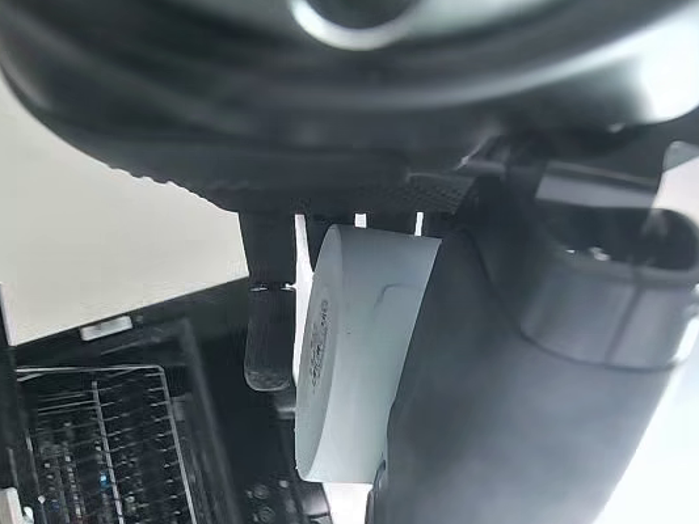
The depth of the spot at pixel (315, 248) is 140 mm.
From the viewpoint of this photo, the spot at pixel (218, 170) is 63 mm away.
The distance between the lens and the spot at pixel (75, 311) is 471 mm.
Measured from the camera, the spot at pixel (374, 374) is 91 mm away.
